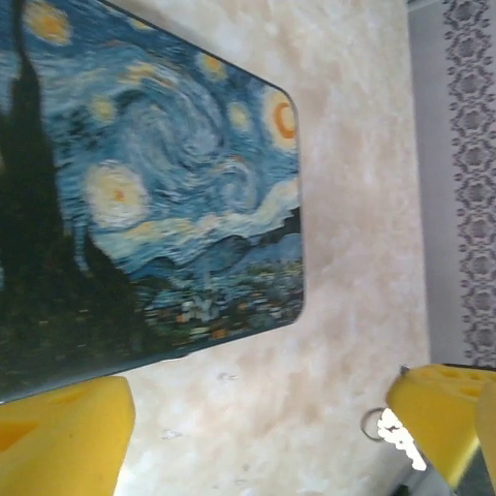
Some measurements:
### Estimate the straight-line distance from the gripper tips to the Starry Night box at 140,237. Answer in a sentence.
I estimate 8.9 centimetres.

